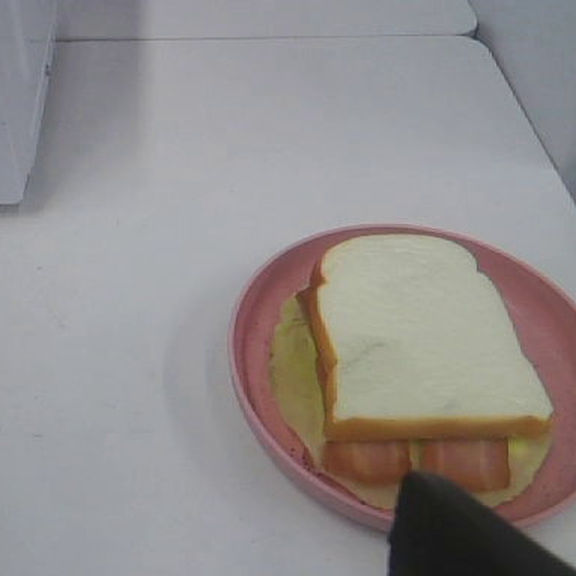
How far away along the pointing direction is the pink dish @ [564, 346] from the gripper fingertips? Tell me briefly.
Approximately 29 cm.
Do you know how far the fingertips are from the sandwich @ [400, 372]? Tell me briefly.
Approximately 28 cm.
I'm aiming for the pink dish @ [564, 346]: left or right from here? Answer in a sentence.
I'm going with right.
